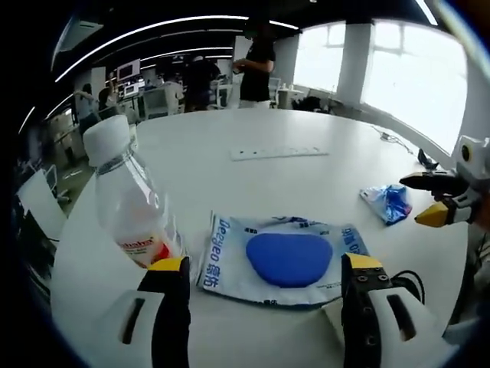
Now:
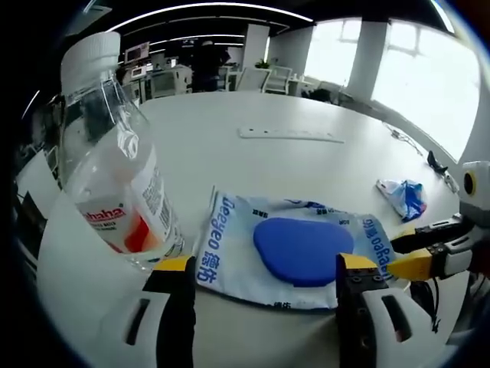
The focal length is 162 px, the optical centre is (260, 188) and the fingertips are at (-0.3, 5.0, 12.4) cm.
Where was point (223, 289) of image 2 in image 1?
[224, 291]
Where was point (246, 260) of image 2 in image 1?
[241, 268]
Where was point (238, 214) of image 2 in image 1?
[233, 232]
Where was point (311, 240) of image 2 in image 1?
[294, 250]
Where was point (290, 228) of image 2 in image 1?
[276, 241]
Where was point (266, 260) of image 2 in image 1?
[257, 267]
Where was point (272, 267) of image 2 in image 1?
[262, 273]
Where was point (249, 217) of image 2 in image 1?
[242, 234]
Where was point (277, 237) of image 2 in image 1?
[265, 249]
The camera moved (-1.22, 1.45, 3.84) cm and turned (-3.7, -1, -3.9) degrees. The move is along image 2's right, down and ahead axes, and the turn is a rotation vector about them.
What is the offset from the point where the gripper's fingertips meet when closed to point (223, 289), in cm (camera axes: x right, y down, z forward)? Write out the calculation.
Same point in image 1: (224, 291)
Lens distortion: too large to triangulate
Depth ≈ 11.4 cm
Right of the camera ≈ -3.1 cm
Down from the camera ≈ 8.4 cm
Offset = (right, down, depth) − fingertips = (-3.1, 8.4, 11.4) − (-0.3, 5.0, 12.4) = (-2.8, 3.4, -1.0) cm
Would the fingertips close on that exact spot? no
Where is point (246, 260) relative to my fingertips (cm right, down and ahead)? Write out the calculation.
Same point in image 1: (241, 268)
Lens distortion: small
Without the rotation = (241, 268) rotated by (3.7, 1, 3.9) degrees = (239, 254)
Parallax in x = 239 − 246 = -7 px, too small to triangulate
Depth ≈ 13.9 cm
Right of the camera ≈ -1.3 cm
Down from the camera ≈ 6.6 cm
Offset = (right, down, depth) − fingertips = (-1.3, 6.6, 13.9) − (-0.3, 5.0, 12.4) = (-1.0, 1.6, 1.5) cm
Would the fingertips close on that exact spot? maybe
